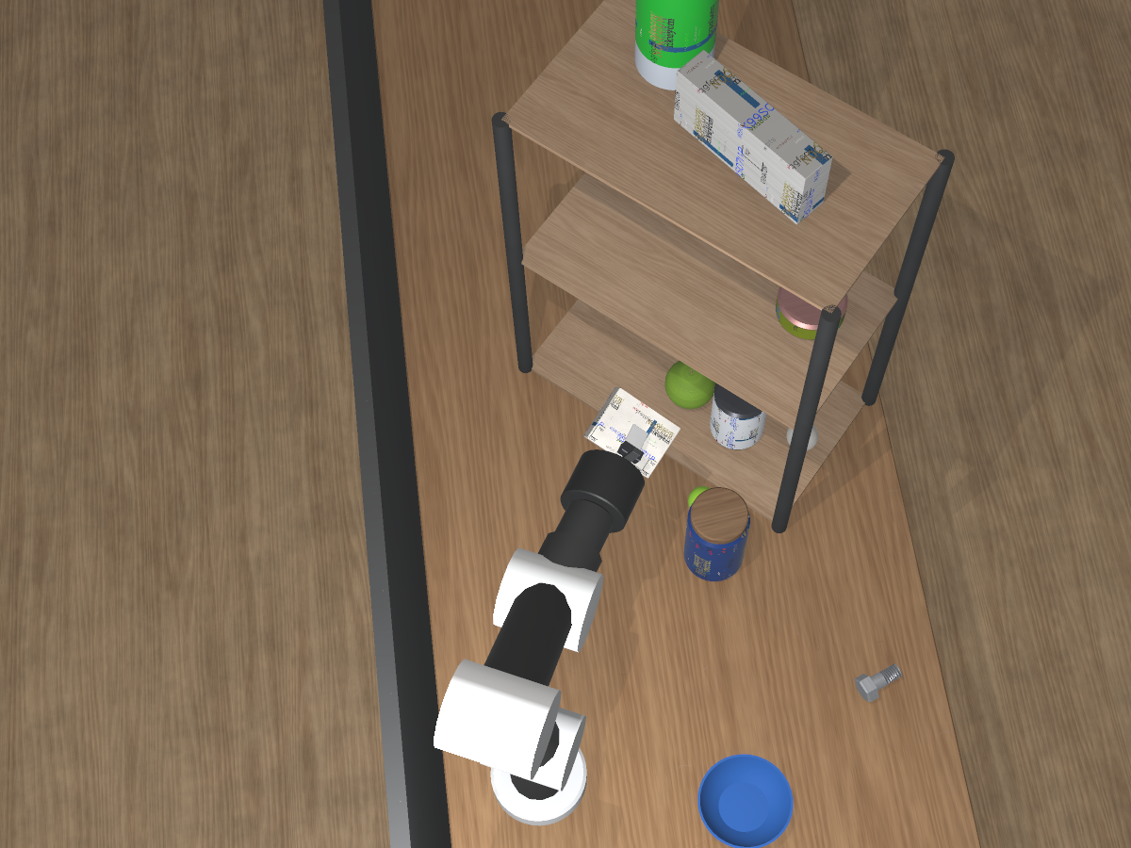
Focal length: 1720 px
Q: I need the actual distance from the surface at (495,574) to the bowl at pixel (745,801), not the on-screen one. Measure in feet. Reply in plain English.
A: The distance from the surface at (495,574) to the bowl at pixel (745,801) is 1.5 feet.
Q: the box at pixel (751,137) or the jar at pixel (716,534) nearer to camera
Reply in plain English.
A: Depth-wise, of the box at pixel (751,137) and the jar at pixel (716,534), the nearer is the box.
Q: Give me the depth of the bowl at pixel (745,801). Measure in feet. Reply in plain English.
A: The bowl at pixel (745,801) appears at a camera distance of 7.1 feet.
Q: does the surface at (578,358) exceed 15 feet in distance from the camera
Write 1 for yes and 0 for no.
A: 0
